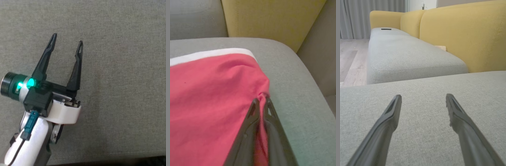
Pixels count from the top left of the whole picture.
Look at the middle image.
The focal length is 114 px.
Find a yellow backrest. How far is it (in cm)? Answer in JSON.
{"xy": [269, 18], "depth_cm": 33.0}
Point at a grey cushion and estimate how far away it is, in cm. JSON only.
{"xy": [311, 96], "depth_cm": 21.2}
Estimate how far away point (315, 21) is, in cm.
42.1
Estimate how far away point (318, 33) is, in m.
0.43
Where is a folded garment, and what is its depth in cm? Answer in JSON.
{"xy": [188, 96], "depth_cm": 15.5}
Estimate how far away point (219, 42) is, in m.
0.27
